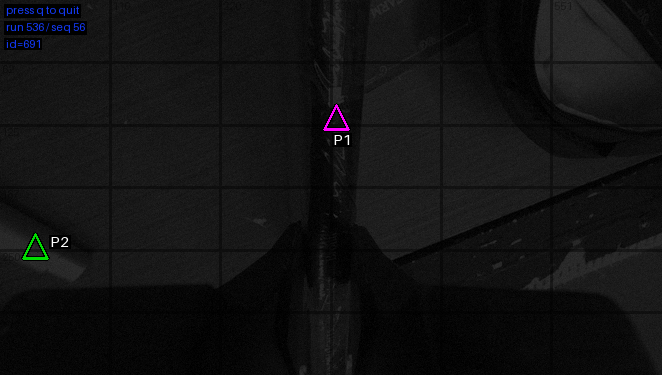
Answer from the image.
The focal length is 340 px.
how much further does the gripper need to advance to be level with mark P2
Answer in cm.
4.4 cm more.
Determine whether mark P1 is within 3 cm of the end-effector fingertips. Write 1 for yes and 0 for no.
0
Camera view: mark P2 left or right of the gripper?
Left, as far as I can tell.
